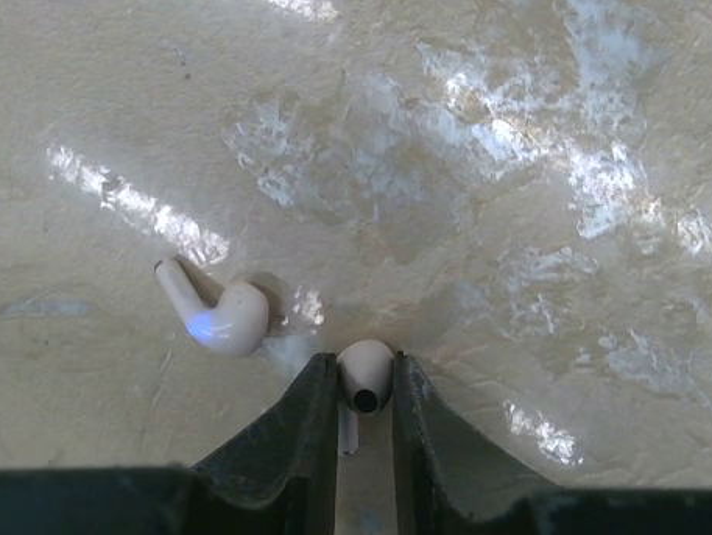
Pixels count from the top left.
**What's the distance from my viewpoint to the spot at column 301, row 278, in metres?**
0.152 metres

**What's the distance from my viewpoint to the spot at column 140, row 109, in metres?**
0.150 metres

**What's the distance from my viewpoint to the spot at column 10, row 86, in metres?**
0.152 metres

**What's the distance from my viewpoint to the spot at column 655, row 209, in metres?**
0.141 metres

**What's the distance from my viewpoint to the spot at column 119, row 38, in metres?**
0.148 metres

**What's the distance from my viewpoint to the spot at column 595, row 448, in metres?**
0.151 metres

